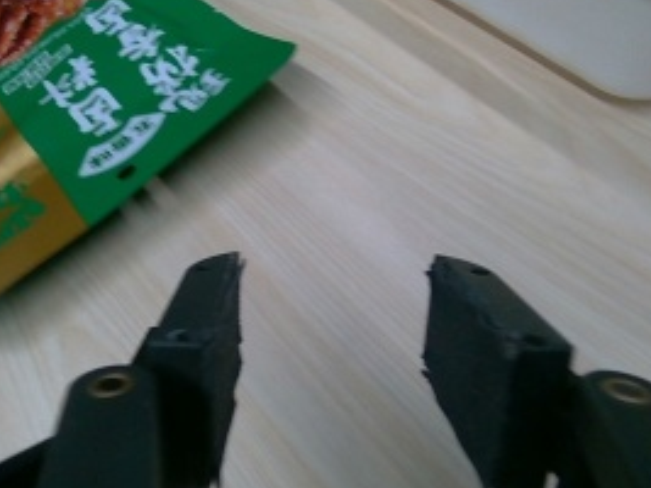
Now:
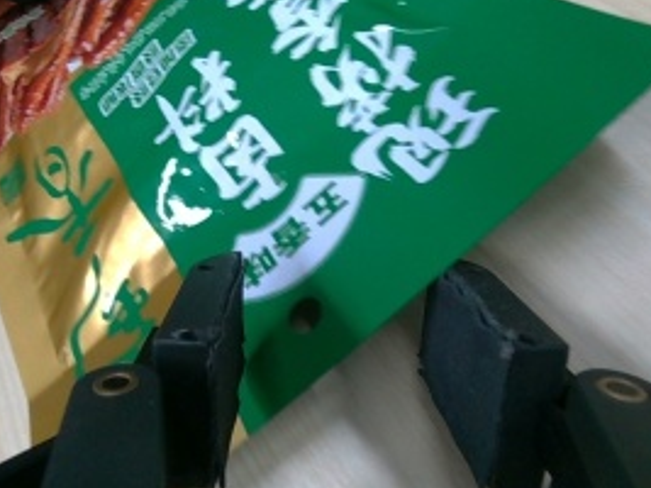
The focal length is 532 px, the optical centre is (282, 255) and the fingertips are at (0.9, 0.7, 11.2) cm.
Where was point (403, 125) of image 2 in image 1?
[188, 90]
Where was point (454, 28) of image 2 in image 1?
[218, 48]
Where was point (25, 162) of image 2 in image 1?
out of view
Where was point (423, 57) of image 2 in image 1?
[202, 62]
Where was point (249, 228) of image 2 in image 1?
[97, 143]
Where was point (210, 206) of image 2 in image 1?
[73, 135]
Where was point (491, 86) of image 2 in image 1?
[231, 71]
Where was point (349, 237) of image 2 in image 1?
[153, 139]
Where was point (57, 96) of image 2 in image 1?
out of view
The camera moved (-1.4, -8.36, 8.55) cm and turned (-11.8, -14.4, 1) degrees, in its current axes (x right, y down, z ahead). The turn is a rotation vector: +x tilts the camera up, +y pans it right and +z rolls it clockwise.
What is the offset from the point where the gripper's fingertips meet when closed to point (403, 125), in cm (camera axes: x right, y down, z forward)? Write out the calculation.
Match in image 1: (188, 90)
Lens distortion: small
Corrected for the turn = (188, 90) rotated by (11.8, 14.4, -1) degrees = (317, -37)
Shift in y = -37 − 125 = -162 px
Pixels from centre = -37 − 255 = -292 px
Depth = (focal length × move down − pixels from centre × move ahead) ÷ shift = (532 × (-8.36) − (-292) × 8.55) ÷ (-162) = (-4447.52 − (-2496.6)) ÷ (-162) = -1950.92 ÷ (-162) = 12.0 cm
Right of the camera = (x − centre x) × depth ÷ focal length = (403 − 282) × 12.0 ÷ 532 = 2.7 cm
Down from the camera = (y − centre y) × depth ÷ focal length = (125 − 255) × 12.0 ÷ 532 = -2.9 cm
Offset = (right, down, depth) − fingertips = (2.7, -2.9, 12.0) − (0.9, 0.7, 11.2) = (1.8, -3.6, 0.8) cm
Would closing now pinch that exact spot? no
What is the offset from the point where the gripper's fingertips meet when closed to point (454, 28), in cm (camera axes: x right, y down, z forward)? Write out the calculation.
Match in image 1: (218, 48)
Lens distortion: small
Corrected for the turn = (218, 48) rotated by (11.8, 14.4, -1) degrees = (348, -92)
Shift in y = -92 − 28 = -120 px
Pixels from centre = -92 − 255 = -347 px
Depth = (focal length × move down − pixels from centre × move ahead) ÷ shift = (532 × (-8.36) − (-347) × 8.55) ÷ (-120) = (-4447.52 − (-2966.85)) ÷ (-120) = -1480.67 ÷ (-120) = 12.3 cm
Right of the camera = (x − centre x) × depth ÷ focal length = (454 − 282) × 12.3 ÷ 532 = 4.0 cm
Down from the camera = (y − centre y) × depth ÷ focal length = (28 − 255) × 12.3 ÷ 532 = -5.2 cm
Offset = (right, down, depth) − fingertips = (4.0, -5.2, 12.3) − (0.9, 0.7, 11.2) = (3.1, -5.9, 1.1) cm
Would closing now pinch that exact spot? no
